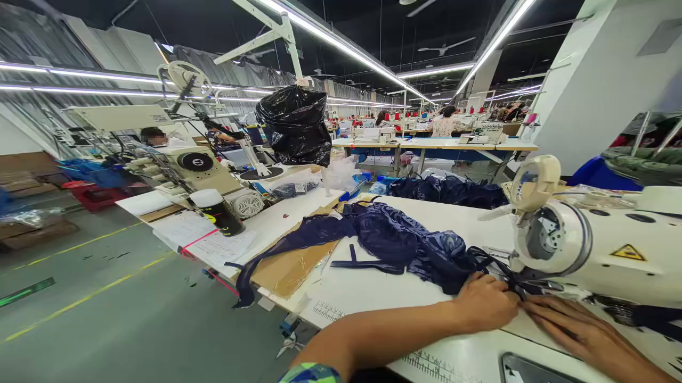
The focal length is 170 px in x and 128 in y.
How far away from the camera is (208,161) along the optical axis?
50.2 centimetres

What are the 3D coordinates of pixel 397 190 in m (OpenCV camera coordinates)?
(0.245, -0.007, 0.859)

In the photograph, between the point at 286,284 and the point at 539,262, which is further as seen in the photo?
the point at 286,284

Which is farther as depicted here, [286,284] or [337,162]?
[337,162]

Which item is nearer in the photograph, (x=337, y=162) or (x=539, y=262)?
(x=539, y=262)

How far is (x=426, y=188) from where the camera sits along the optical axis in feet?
2.514

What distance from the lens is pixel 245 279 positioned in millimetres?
390

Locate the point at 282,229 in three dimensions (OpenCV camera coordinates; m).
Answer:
(-0.214, 0.159, 0.536)

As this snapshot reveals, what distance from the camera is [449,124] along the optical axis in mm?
2772

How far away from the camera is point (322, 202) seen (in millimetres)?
710

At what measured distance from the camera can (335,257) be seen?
0.419 meters

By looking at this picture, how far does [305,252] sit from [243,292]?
0.576 ft

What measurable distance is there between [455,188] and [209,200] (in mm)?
895

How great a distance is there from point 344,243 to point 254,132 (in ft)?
2.482

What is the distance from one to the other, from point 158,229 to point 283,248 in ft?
1.806

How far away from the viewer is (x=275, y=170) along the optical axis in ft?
1.628

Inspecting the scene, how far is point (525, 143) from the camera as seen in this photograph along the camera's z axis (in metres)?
1.635

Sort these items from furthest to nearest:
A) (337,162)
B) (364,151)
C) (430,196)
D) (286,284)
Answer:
(364,151) → (337,162) → (430,196) → (286,284)

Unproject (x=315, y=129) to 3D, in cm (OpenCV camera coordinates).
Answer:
(-9.7, -23.1, 47.5)

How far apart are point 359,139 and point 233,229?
2109mm

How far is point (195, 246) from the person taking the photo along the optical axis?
0.521 metres

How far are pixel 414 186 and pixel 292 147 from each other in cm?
58.3

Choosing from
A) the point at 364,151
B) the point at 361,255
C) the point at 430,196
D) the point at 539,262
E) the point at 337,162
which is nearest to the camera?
the point at 539,262
